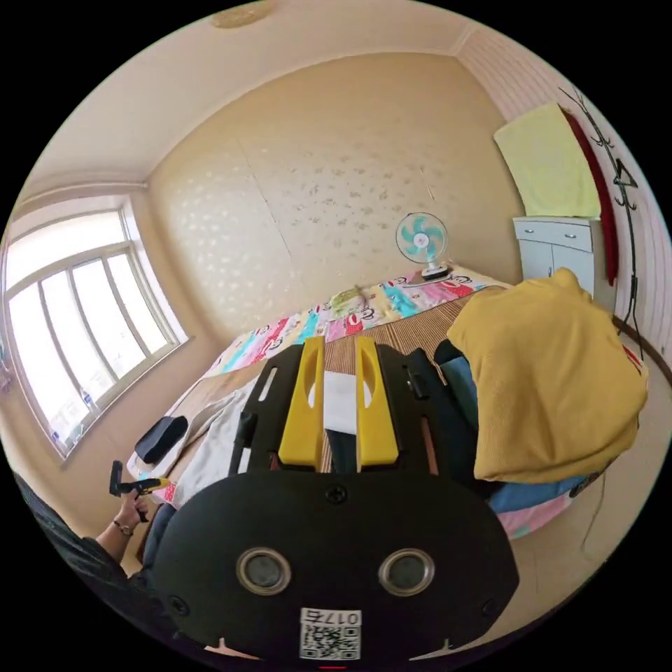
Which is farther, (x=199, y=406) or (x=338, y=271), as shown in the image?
(x=338, y=271)

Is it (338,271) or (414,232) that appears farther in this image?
(338,271)

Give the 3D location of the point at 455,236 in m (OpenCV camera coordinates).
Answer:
(1.281, -1.126, 1.678)

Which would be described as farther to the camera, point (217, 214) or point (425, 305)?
point (217, 214)

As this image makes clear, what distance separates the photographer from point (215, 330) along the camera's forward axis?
2470 millimetres

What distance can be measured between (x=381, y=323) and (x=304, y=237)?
4.313 ft

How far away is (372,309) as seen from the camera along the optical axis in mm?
1526

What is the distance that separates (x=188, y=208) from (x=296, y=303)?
1.958m

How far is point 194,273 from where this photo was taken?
6.954 ft

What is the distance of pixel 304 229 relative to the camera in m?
1.838

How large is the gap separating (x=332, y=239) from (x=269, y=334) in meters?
1.204

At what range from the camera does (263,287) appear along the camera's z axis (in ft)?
7.083

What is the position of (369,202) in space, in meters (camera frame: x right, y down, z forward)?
(0.342, -1.396, 1.658)

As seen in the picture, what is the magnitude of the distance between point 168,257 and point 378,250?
283.2 centimetres

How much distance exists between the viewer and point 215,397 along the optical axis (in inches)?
48.00

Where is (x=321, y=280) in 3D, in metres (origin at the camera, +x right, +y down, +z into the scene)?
(-0.148, -0.674, 2.072)

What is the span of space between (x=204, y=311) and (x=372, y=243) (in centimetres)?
232.8

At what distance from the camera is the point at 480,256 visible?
1.714 meters

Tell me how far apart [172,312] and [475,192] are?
12.758ft

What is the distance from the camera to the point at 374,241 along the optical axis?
183.9cm

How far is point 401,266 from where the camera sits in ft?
6.297
